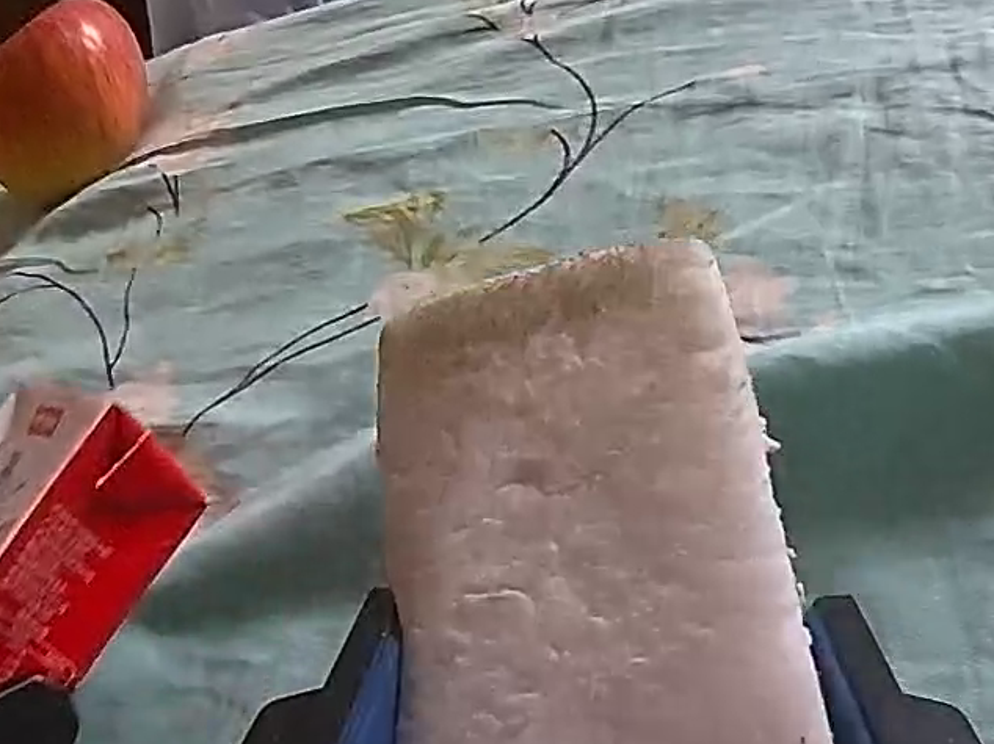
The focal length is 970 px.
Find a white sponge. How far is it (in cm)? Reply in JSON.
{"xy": [613, 715], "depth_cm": 9.3}
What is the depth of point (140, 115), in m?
0.390
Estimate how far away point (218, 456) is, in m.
0.221
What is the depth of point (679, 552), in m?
0.101
